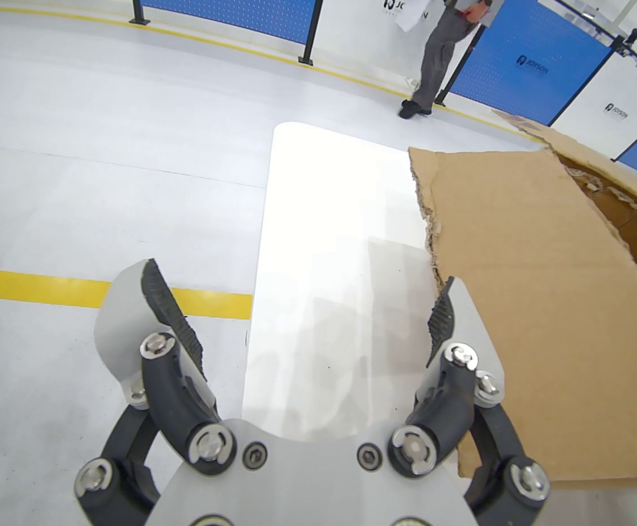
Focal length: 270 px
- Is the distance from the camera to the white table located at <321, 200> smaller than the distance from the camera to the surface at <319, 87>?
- yes
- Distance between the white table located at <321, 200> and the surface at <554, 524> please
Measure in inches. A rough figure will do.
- 15 in
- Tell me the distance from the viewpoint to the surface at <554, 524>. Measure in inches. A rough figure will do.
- 8 in
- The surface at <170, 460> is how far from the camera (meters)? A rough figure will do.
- 0.65 m
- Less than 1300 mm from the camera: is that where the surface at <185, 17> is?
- no
